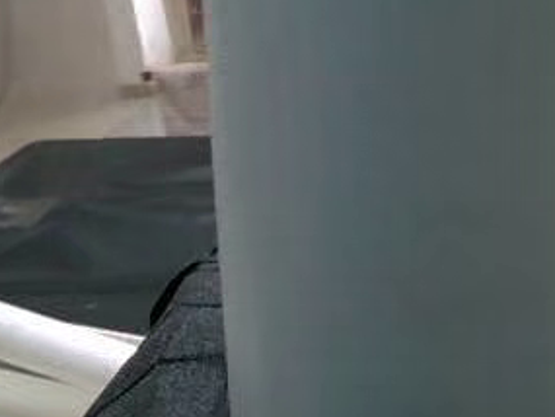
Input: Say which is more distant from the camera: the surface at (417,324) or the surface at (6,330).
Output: surface at (6,330)
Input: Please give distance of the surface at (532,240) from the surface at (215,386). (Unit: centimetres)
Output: 3.1
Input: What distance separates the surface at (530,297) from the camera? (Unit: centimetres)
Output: 5.3
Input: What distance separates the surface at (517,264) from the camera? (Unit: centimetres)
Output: 5.3
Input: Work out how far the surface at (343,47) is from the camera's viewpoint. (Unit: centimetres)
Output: 5.1
